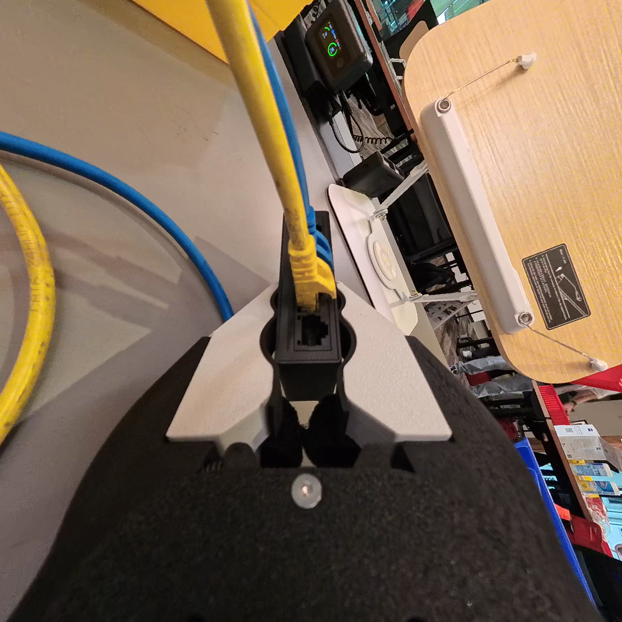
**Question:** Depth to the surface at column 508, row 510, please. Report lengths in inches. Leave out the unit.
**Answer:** 2.0

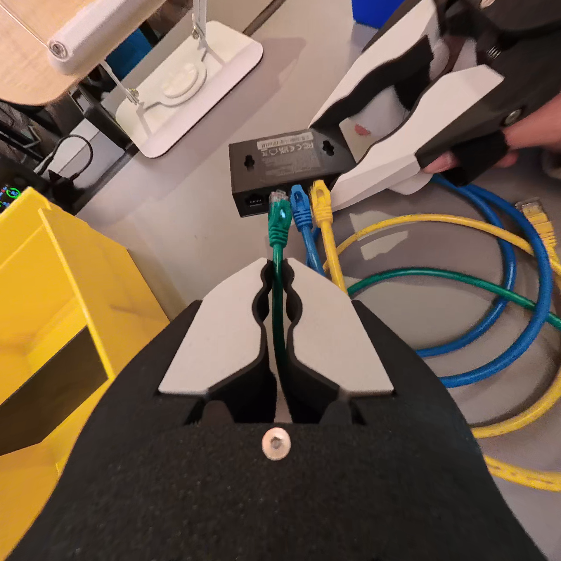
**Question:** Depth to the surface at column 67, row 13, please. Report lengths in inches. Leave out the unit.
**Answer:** 8.0

